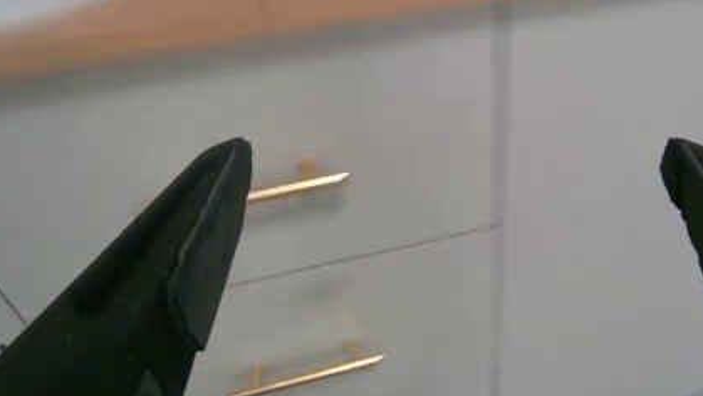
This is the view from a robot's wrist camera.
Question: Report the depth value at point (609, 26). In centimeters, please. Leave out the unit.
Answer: 35.3

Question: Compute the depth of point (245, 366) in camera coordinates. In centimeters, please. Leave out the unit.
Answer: 50.3

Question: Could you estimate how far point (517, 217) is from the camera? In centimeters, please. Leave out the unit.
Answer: 45.1

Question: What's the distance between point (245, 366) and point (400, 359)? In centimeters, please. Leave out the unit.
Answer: 14.1

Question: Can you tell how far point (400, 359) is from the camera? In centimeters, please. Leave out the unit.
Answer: 53.1

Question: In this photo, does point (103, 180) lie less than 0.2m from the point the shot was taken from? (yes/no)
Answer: no

